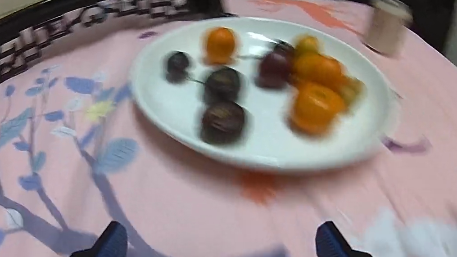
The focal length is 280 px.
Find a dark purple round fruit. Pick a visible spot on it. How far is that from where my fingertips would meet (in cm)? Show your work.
Where the fingertips would meet: pixel (219, 221), depth ~ 13.1 cm
Dark purple round fruit: pixel (176, 63), depth ~ 26.1 cm
Ahead = object depth - fingertip depth = 26.1 - 13.1 = 13.0 cm
Right of the fingertips ~ -4.3 cm
Down from the fingertips ~ -11.9 cm
Distance = sqrt(ahead**2 + right**2 + down**2) = sqrt(13.0**2 + (-4.3)**2 + (-11.9)**2) = 18.1 cm
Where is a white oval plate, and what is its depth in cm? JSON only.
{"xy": [269, 145], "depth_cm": 21.9}
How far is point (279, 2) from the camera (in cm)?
49.2
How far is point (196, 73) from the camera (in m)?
0.288
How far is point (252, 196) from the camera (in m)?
0.192
